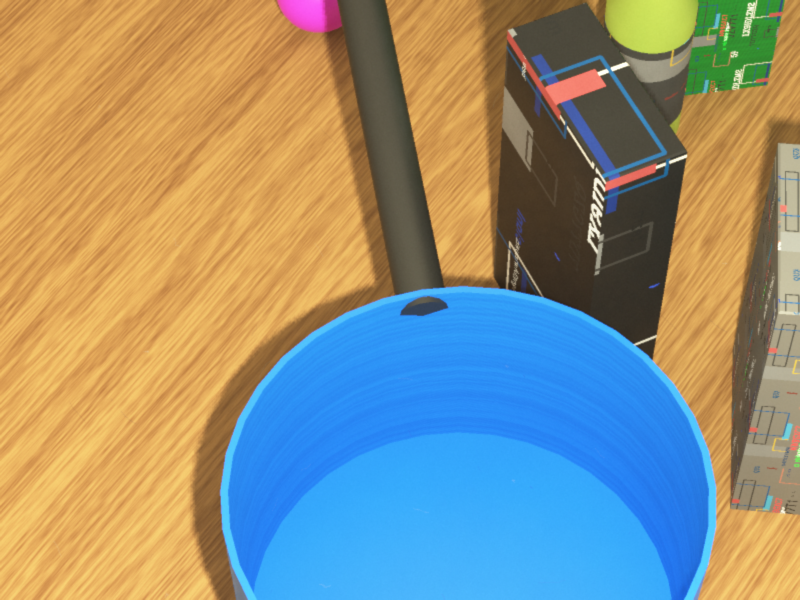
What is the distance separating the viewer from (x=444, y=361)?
39.40 inches

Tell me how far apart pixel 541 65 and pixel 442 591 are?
0.240 m

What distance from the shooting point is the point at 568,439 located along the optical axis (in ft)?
3.372

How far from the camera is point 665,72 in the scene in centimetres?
110.0

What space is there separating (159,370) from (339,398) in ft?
0.391

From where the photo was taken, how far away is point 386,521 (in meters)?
1.023

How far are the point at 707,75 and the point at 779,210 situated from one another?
0.245 metres

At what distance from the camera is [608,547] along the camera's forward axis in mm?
1015

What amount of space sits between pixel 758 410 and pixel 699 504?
0.058 meters

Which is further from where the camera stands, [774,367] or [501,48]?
[501,48]

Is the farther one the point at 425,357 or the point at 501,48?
the point at 501,48

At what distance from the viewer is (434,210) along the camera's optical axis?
112.8 cm

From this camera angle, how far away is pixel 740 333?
1.046m

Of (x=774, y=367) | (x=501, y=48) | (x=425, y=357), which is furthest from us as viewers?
(x=501, y=48)

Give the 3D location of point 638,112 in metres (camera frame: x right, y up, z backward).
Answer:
(0.099, 0.077, -0.927)

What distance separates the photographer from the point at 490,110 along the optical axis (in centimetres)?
116.5

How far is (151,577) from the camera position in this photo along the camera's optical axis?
1011mm

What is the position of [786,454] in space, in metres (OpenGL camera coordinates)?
(0.170, -0.068, -0.986)

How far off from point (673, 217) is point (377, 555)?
0.675ft

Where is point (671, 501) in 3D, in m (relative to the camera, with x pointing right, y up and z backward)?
(0.118, -0.087, -0.974)

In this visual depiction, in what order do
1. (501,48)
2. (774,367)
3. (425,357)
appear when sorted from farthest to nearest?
(501,48), (425,357), (774,367)

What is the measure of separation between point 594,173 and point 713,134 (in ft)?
0.838
